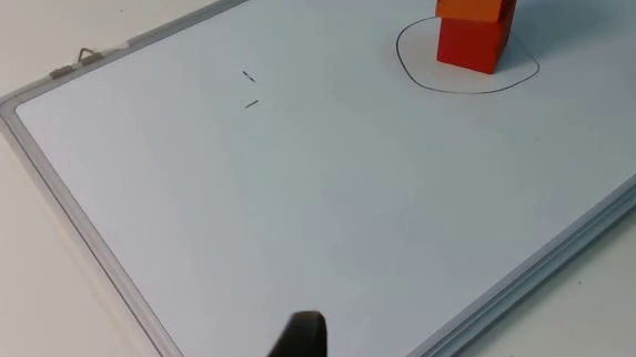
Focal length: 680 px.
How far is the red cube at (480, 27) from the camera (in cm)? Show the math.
Physical size ~ 5.8 cm
Edges: (442, 19), (508, 33)
Size in pixels = sqrt((508 - 442)**2 + (33 - 19)**2) = 67 px
Distance from the camera = focal length * physical size / size in pixels = 680 * 5.8 / 67 = 58.9 cm
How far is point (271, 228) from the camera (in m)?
0.474
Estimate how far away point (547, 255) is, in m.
0.458
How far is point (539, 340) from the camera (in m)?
0.419
